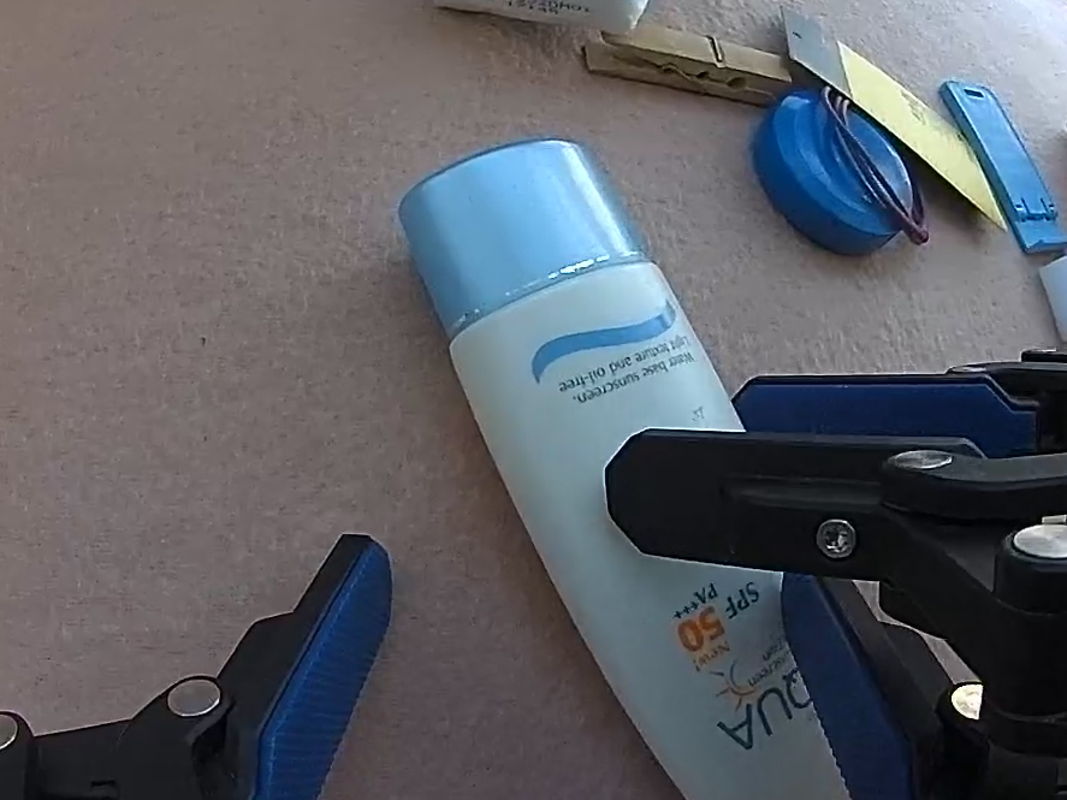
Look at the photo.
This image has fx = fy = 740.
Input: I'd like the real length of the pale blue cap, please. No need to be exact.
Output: 40 millimeters
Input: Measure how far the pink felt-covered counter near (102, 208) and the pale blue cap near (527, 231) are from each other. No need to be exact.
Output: 90 millimeters
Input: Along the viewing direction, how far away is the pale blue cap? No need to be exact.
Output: 126 millimeters
